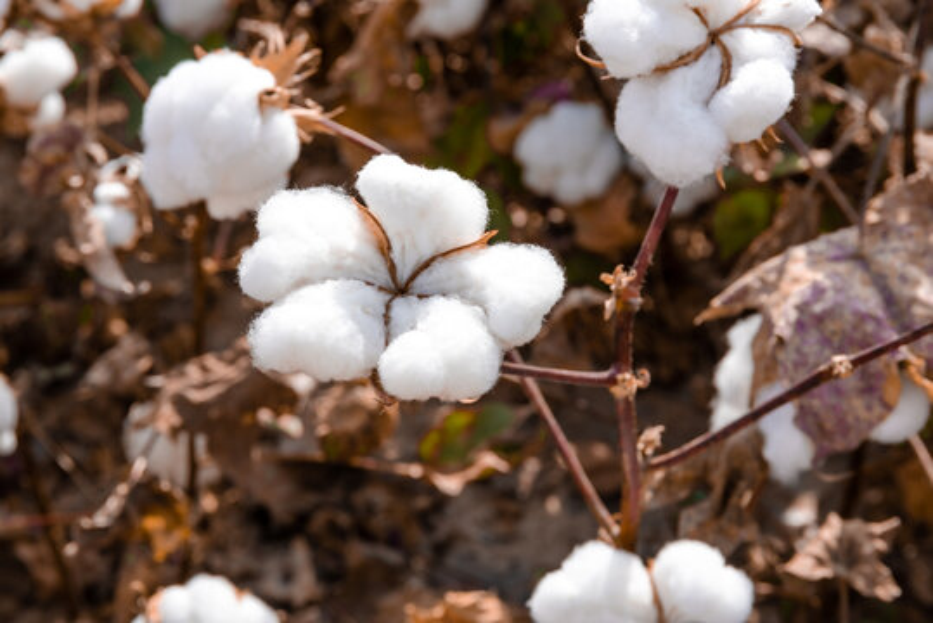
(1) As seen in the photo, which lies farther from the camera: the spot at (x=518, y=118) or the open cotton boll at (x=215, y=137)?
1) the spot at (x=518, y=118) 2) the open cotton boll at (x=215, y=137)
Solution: 1) the spot at (x=518, y=118)
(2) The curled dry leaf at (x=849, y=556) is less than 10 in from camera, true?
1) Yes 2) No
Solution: 2) No
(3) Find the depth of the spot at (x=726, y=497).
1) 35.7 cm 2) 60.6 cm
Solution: 2) 60.6 cm
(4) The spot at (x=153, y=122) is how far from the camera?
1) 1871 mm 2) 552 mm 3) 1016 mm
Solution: 2) 552 mm
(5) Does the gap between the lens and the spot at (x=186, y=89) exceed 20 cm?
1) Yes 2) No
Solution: 1) Yes
